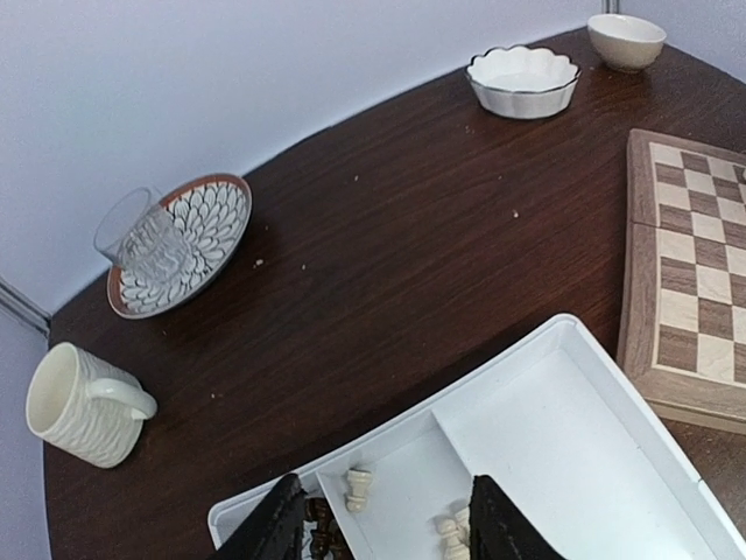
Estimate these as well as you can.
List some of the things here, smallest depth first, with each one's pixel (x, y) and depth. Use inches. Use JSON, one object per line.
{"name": "wooden chessboard", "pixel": [682, 345], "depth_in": 8.1}
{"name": "dark brown chess piece", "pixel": [317, 510], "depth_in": 8.6}
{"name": "white chess piece", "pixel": [359, 481], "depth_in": 8.9}
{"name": "white divided tray", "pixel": [550, 418], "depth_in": 9.0}
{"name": "white mug", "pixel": [82, 405], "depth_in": 9.6}
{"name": "clear glass cup", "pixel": [136, 235], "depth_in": 13.0}
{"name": "small white bowl", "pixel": [626, 43], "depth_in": 14.7}
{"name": "patterned plate", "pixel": [212, 212], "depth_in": 17.4}
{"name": "small white bowl", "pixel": [515, 82], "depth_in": 17.5}

